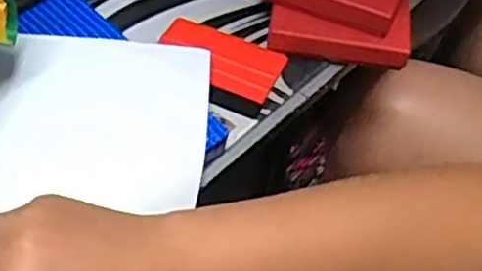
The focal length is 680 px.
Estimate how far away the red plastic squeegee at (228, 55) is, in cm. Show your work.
Endpoints: (161, 36), (277, 82)
True span ≈ 9.7 cm
Apparent span = √((277 − 161)² + (82 − 36)²) = 125 px
Depth = focal length × true span / apparent span = 680 × 9.7 / 125 = 52.8 cm
